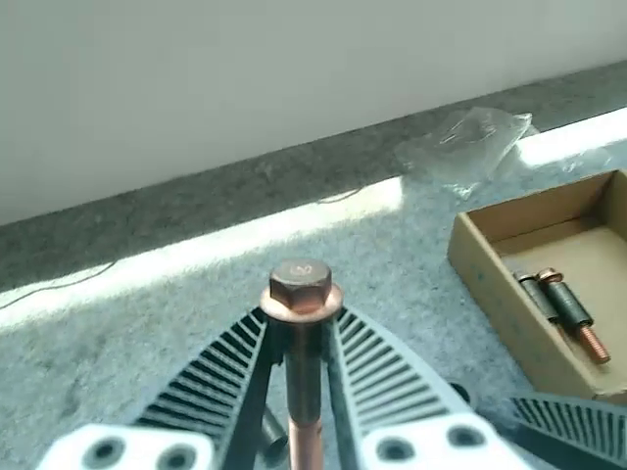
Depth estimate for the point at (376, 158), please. 483 millimetres.
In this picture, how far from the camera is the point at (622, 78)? 564 millimetres.
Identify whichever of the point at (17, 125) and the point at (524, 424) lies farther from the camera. The point at (17, 125).
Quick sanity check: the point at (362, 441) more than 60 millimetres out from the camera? Yep.
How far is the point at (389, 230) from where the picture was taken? 405 millimetres.
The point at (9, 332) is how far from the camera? 355 millimetres.
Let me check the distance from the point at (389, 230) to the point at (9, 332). 329 millimetres.
